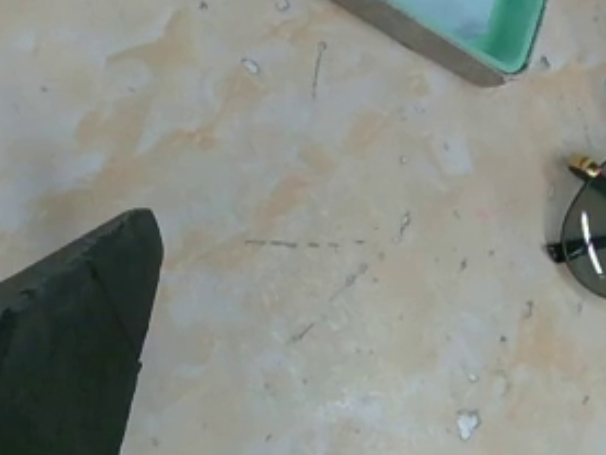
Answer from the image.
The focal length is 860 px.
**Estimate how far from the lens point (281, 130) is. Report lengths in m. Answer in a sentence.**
Along the camera's viewing axis, point (281, 130) is 0.259 m out.

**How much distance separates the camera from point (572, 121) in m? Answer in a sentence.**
The distance between the lens and point (572, 121) is 0.302 m.

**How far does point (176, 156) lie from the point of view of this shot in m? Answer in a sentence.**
The distance from the camera to point (176, 156) is 0.247 m.

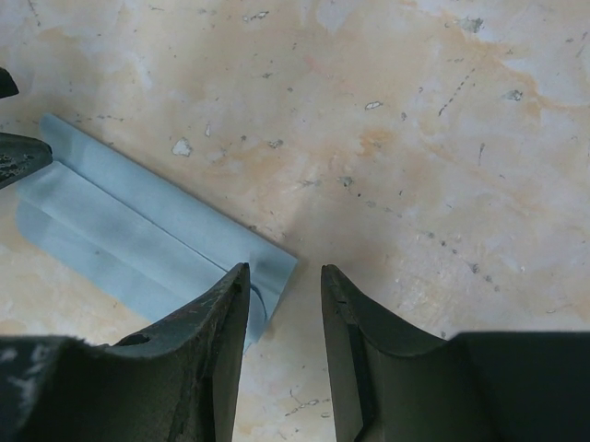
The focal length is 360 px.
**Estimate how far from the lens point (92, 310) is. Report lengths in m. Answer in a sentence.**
Along the camera's viewing axis, point (92, 310) is 0.179 m out.

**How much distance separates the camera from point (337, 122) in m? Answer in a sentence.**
The distance between the lens and point (337, 122) is 0.149 m.

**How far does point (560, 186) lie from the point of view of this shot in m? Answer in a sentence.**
The distance from the camera to point (560, 186) is 0.136 m.

